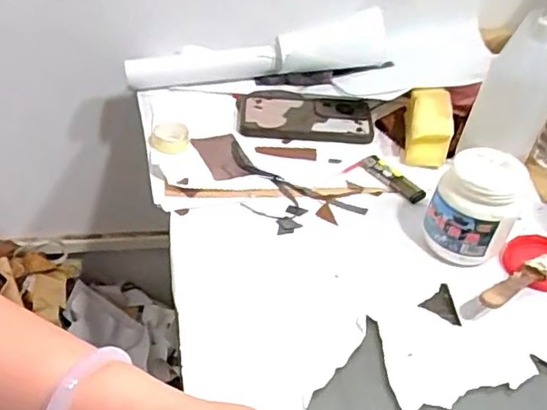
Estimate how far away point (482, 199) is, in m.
0.520
